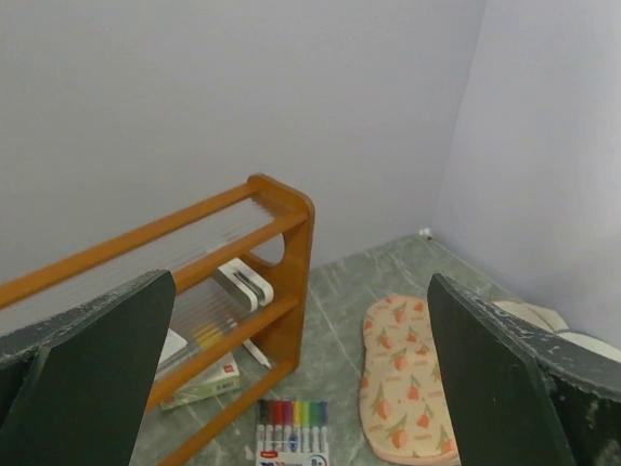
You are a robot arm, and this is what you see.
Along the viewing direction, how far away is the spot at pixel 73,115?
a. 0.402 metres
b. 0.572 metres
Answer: b
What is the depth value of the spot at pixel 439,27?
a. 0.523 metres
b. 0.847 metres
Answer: b
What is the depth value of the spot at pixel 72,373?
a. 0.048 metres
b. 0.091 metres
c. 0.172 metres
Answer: b
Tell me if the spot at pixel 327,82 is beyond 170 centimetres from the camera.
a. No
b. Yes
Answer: a
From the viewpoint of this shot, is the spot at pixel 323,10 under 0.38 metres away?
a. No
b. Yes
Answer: a
